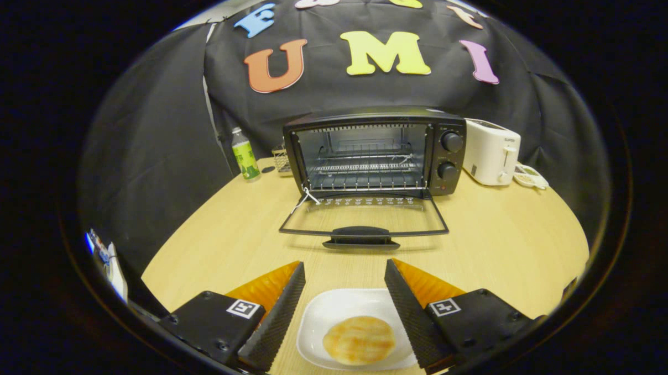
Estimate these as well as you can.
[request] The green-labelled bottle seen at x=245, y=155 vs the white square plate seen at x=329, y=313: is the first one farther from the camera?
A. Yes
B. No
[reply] A.
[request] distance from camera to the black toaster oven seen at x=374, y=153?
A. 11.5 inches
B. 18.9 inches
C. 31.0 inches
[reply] B.
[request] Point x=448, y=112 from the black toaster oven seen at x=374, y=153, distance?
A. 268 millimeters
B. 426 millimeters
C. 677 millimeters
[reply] B.
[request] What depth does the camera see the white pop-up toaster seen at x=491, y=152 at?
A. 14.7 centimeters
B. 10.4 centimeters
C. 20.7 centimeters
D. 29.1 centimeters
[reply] D.
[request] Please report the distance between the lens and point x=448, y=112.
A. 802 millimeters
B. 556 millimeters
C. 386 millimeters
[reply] B.
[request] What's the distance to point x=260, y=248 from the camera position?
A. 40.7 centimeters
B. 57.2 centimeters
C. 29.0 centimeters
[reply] C.
